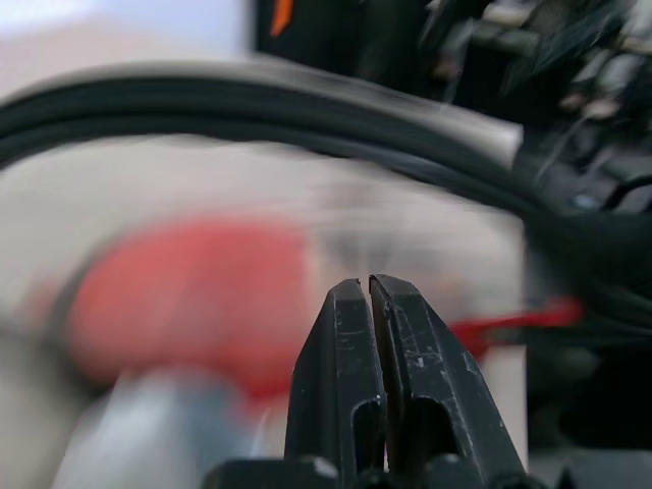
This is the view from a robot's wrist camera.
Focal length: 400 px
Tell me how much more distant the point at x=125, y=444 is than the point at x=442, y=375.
Around 82 millimetres.
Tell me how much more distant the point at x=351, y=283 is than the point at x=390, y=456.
Around 28 millimetres.
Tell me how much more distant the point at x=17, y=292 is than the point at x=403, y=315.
Around 155 millimetres.
